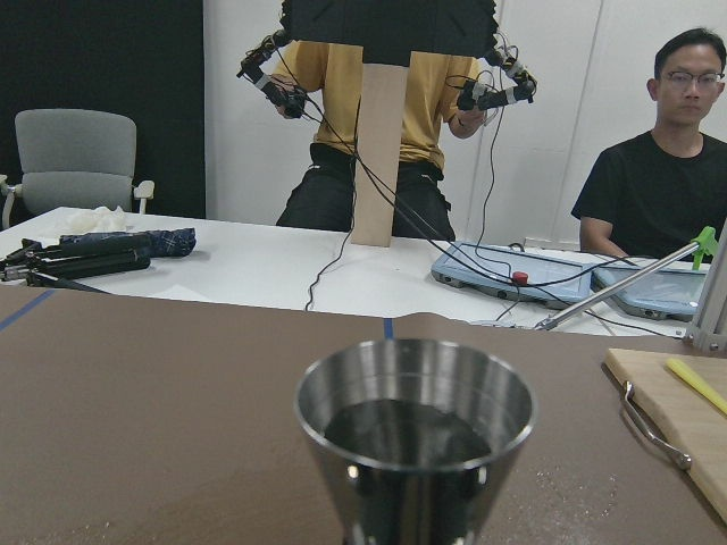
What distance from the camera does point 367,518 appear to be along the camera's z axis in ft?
0.707

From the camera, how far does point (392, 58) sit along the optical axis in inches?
42.89

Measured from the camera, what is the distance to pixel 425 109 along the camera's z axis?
157.0cm

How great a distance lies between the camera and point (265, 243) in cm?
118.2

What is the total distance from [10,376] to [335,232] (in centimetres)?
90.7

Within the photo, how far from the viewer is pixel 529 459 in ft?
1.375

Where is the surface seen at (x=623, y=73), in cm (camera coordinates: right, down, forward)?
(114.2, -89.3, 232.3)

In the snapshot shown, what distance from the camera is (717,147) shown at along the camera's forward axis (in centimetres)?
158.0

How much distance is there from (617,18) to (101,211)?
2188 millimetres

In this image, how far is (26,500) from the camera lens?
13.30 inches

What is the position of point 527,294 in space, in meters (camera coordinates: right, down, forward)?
(0.299, 0.035, 0.965)

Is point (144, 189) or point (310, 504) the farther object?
point (144, 189)

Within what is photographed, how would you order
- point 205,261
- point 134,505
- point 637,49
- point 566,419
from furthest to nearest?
point 637,49, point 205,261, point 566,419, point 134,505

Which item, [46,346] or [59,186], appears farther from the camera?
[59,186]

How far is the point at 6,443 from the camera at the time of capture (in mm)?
384

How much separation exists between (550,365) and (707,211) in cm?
132.4

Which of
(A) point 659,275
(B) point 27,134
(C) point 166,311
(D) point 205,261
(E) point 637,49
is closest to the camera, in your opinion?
(C) point 166,311

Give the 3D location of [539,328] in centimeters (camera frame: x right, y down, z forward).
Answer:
(28.0, 8.5, 84.7)

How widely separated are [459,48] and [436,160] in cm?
57.2

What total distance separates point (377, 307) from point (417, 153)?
79.9 centimetres

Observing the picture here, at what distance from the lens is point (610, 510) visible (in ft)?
1.227

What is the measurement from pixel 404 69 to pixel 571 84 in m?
1.555

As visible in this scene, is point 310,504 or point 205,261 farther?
point 205,261
